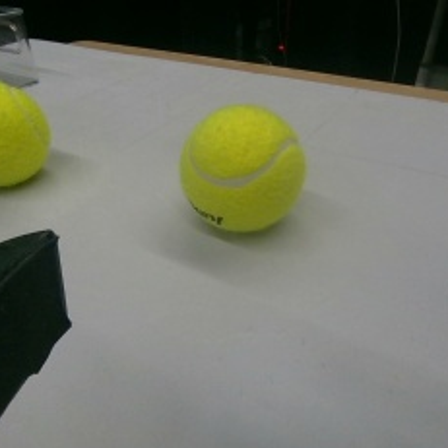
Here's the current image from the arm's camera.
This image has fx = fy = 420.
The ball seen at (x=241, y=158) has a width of 6 centimetres.
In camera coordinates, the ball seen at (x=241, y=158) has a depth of 20 centimetres.
